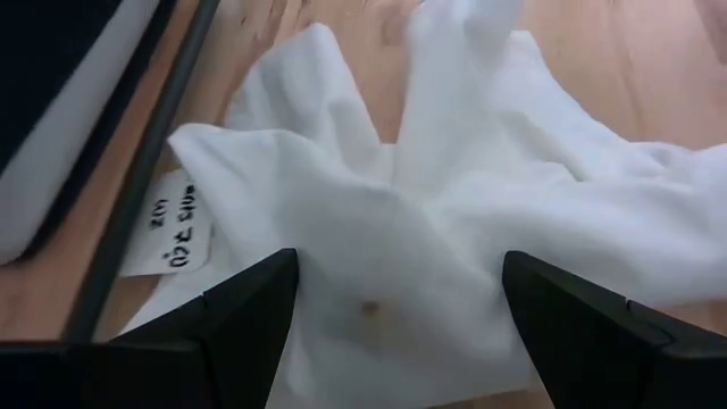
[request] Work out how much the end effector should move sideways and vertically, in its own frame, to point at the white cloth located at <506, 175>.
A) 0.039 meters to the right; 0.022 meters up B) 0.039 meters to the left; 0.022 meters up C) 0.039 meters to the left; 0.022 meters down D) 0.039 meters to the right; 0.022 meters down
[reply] A
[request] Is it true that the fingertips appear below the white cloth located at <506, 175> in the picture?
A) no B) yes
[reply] B
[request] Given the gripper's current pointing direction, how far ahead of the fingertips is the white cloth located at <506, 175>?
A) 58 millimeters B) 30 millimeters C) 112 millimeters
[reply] B
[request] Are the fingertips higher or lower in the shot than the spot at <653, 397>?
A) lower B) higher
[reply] B
